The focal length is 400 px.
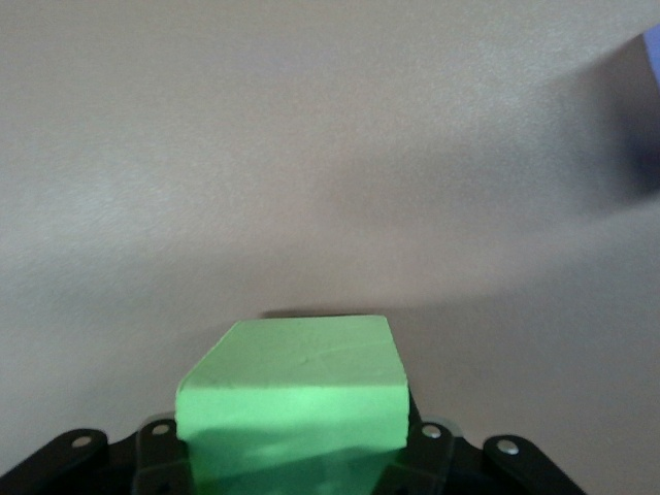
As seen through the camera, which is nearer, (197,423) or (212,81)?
(197,423)

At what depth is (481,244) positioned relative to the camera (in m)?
0.161

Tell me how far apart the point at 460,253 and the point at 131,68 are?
0.491ft

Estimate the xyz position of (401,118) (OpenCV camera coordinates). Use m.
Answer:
(0.026, -0.052, 0.155)

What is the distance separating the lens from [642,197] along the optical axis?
15.6 cm

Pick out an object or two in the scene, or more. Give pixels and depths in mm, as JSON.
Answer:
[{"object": "green block", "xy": [294, 396], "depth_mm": 102}]

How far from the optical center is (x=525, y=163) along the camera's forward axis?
15.5cm

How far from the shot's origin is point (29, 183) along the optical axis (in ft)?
0.538

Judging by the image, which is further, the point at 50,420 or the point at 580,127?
the point at 50,420

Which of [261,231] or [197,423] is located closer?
[197,423]

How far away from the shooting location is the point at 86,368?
176 millimetres

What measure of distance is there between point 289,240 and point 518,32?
11.8 cm

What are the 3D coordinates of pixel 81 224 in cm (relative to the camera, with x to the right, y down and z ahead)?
(-10.5, -1.2, 16.6)

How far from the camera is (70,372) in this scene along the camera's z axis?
17.7cm

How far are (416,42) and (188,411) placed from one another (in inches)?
5.77

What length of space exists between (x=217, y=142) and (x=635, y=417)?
210mm

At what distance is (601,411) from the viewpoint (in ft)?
0.557

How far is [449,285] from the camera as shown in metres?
0.164
